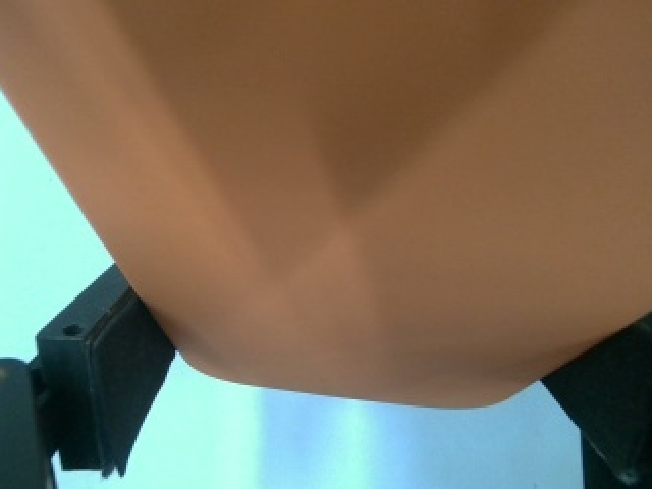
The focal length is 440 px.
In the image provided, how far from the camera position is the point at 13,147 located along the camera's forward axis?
0.180 meters

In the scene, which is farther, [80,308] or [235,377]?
[235,377]

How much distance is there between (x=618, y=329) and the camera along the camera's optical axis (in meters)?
0.066

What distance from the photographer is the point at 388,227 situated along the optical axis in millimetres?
52

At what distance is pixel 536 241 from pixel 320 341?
0.040 m

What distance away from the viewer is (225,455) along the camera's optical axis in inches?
6.12

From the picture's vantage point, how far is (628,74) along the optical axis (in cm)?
3.6

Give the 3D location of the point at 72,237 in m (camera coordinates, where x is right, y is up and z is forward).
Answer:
(-0.103, 0.003, 0.172)

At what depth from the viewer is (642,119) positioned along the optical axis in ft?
0.127

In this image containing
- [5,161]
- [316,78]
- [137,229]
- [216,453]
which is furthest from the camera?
[5,161]

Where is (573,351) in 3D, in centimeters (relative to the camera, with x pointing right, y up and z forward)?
(4.0, -1.7, 7.3)

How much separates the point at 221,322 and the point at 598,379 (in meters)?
0.062

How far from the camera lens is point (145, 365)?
79mm

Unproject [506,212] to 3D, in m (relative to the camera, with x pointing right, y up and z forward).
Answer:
(0.019, 0.003, 0.049)

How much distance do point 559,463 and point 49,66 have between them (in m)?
0.180

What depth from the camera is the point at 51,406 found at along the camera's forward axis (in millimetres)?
64

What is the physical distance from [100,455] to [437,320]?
57 millimetres

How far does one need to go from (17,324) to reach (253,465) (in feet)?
0.350

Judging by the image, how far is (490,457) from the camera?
15.5 centimetres

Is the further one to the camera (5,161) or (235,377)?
(5,161)

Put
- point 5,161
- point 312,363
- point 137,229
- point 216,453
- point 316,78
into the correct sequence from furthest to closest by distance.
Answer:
point 5,161 → point 216,453 → point 312,363 → point 137,229 → point 316,78

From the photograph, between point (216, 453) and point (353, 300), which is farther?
point (216, 453)

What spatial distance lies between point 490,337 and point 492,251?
22 mm
